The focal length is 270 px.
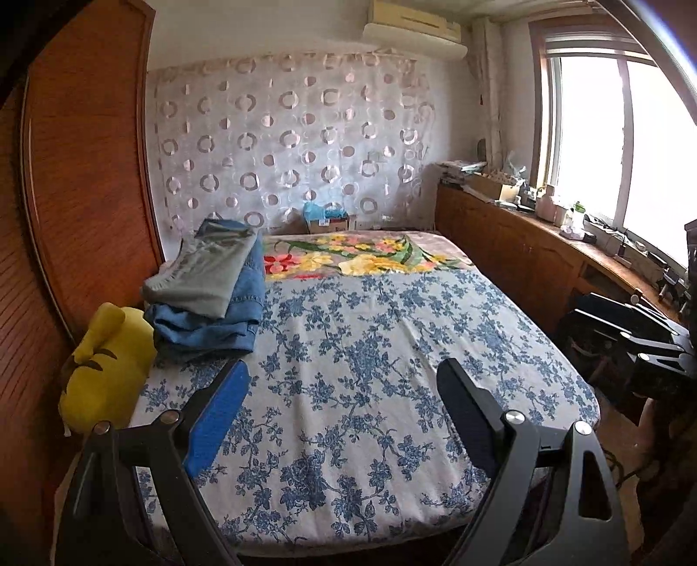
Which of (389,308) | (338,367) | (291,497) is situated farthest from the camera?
(389,308)

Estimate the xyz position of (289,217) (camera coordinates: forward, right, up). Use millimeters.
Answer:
(2028, -409, 586)

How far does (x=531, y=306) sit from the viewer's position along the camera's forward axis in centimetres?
131.9

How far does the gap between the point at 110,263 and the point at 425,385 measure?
98.9cm

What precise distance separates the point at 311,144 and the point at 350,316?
1.78 meters

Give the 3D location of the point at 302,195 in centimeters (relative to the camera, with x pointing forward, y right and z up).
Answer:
(196.9, -29.5, 74.7)

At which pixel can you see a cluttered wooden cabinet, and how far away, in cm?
(523, 244), 133.2 cm

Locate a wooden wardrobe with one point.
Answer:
(87,173)

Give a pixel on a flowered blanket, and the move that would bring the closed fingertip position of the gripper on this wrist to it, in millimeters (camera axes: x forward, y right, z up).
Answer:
[356, 257], offset (1097, 71, 197)

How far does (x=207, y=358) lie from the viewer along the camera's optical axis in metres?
0.34

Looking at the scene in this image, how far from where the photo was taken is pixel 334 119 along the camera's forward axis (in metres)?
1.71

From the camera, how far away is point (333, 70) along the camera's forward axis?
1.50 m

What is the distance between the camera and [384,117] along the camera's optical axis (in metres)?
1.74

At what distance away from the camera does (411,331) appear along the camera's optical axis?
0.40 meters

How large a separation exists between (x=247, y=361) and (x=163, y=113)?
2.17 metres

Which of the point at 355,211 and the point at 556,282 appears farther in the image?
the point at 355,211

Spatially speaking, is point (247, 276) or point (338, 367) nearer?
point (338, 367)

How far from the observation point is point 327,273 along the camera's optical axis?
106.9cm

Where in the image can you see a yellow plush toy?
(108, 366)

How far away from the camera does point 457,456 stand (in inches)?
8.74

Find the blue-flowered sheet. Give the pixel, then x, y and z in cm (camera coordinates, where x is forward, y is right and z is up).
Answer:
(370, 348), at (36.8, 4.0, -7.7)

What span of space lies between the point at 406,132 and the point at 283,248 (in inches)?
56.15
